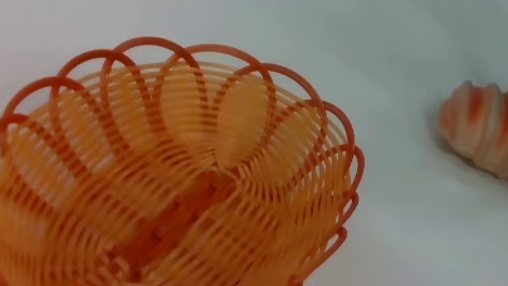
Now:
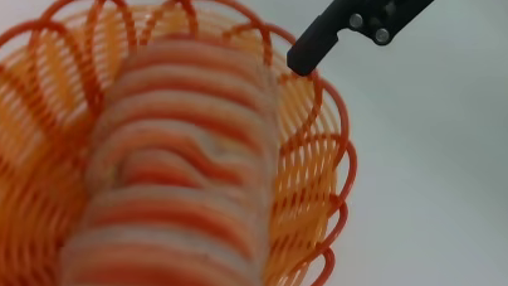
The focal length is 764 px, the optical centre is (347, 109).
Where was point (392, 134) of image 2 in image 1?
[407, 159]
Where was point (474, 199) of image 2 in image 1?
[488, 220]
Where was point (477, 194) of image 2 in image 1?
[491, 215]
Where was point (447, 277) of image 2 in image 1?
out of view
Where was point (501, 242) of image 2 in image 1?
out of view
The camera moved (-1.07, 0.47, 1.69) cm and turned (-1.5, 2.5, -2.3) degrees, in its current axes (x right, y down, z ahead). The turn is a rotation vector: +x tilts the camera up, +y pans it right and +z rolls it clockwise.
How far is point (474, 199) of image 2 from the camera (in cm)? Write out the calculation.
Same point in image 1: (488, 220)
Lens distortion: small
With the camera's turn undone = (488, 220) rotated by (1.5, -2.5, 2.3) degrees = (449, 204)
Parallax in x = 449 - 474 = -25 px
Pixels from centre = 449 - 347 = 102 px
Depth = (focal length × move right - pixels from centre × move ahead) / parallax = (764 × (-1.07) - 102 × 1.69) / (-25) = (-817.48 - 172.38) / (-25) = -989.86 / (-25) = 39.6 cm
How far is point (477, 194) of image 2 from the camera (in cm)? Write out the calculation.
Same point in image 1: (491, 215)
Lens distortion: small
With the camera's turn undone = (491, 215) rotated by (1.5, -2.5, 2.3) degrees = (452, 199)
Parallax in x = 452 - 477 = -25 px
Pixels from centre = 452 - 347 = 105 px
Depth = (focal length × move right - pixels from centre × move ahead) / parallax = (764 × (-1.07) - 105 × 1.69) / (-25) = (-817.48 - 177.45) / (-25) = -994.93 / (-25) = 39.8 cm
